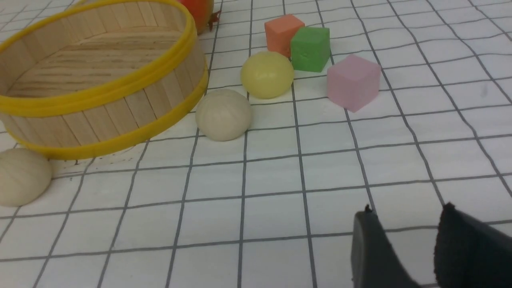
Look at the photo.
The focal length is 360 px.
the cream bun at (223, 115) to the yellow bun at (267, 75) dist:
2.7 in
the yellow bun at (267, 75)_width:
2.2 in
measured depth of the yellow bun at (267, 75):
14.1 in
